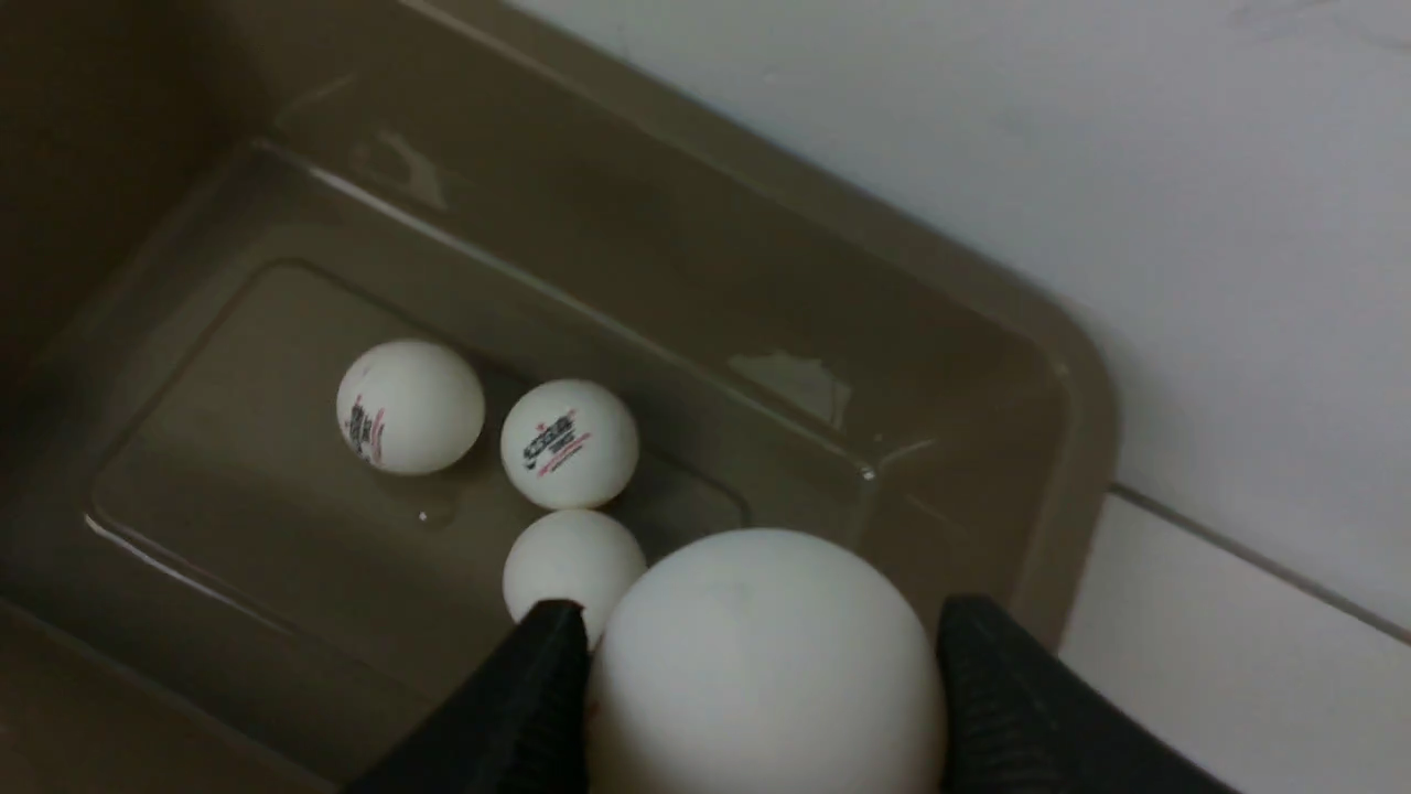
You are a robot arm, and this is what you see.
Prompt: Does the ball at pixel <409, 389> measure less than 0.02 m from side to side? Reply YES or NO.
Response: NO

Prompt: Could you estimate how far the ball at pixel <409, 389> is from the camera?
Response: That's 0.276 m.

